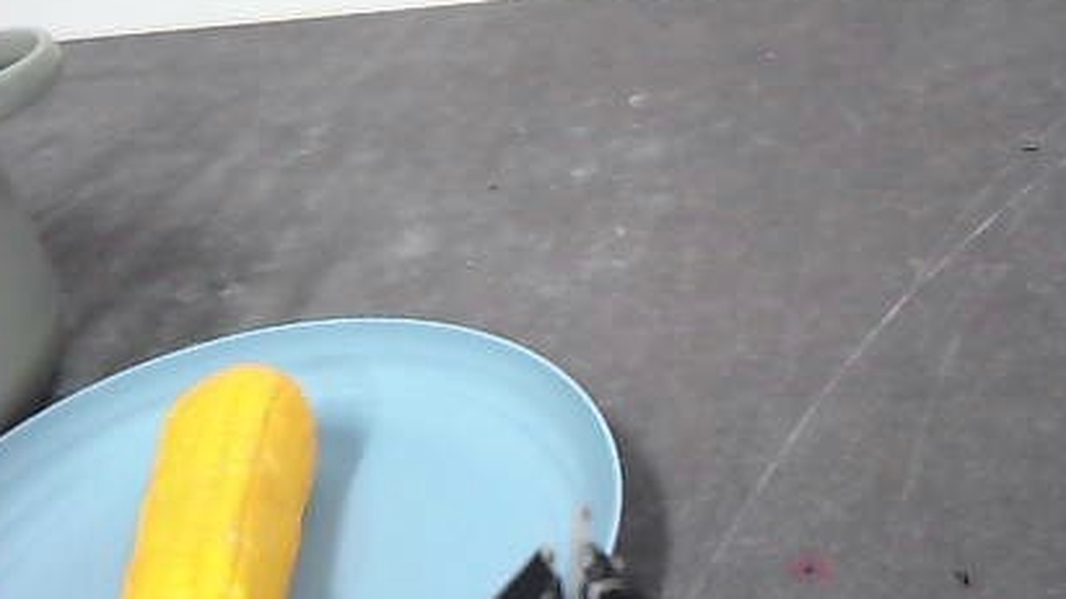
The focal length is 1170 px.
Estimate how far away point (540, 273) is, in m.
0.450
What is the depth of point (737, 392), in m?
0.368
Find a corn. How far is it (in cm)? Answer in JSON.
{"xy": [213, 563], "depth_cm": 27.3}
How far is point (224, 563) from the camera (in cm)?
27.4
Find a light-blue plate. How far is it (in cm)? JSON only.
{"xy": [465, 452], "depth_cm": 35.2}
